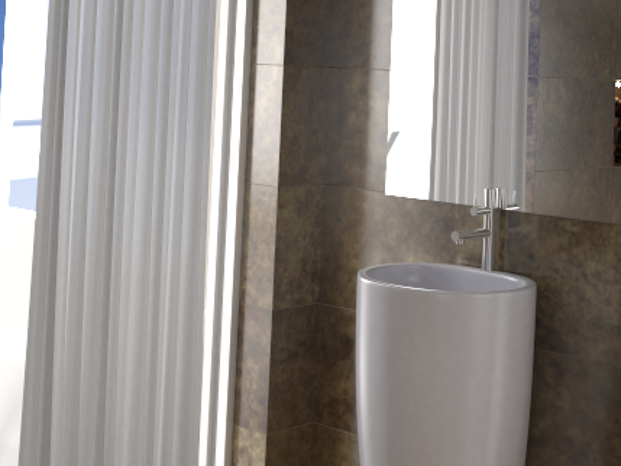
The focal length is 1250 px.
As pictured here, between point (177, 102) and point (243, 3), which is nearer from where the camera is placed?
point (177, 102)

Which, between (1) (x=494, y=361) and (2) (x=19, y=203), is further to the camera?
(2) (x=19, y=203)

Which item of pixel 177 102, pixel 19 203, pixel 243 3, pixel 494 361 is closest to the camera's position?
pixel 494 361

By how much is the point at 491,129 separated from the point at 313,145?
621mm

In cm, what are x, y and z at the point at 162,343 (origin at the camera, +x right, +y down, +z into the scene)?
(-39, 28, 341)

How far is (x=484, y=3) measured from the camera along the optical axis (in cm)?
340

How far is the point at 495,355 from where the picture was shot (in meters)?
3.12

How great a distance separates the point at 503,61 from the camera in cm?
337

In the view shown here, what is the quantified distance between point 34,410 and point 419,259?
1.15 m

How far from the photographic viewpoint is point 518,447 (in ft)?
10.6

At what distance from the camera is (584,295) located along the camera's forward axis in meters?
3.28

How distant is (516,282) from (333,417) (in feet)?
2.76

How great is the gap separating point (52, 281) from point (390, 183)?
106 cm

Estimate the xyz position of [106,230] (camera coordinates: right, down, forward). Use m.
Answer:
(-0.51, -0.01, 3.22)

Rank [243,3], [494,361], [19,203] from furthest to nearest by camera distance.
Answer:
[19,203], [243,3], [494,361]

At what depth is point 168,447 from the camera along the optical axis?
345 centimetres

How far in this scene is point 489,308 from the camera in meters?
3.09

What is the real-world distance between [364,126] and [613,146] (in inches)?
32.8

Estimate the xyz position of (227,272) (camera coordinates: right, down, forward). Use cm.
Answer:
(-24, 11, 383)

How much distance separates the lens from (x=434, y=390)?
10.2 feet

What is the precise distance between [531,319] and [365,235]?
0.70 meters

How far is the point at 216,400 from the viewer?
12.8ft

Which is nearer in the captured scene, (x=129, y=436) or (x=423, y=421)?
(x=423, y=421)
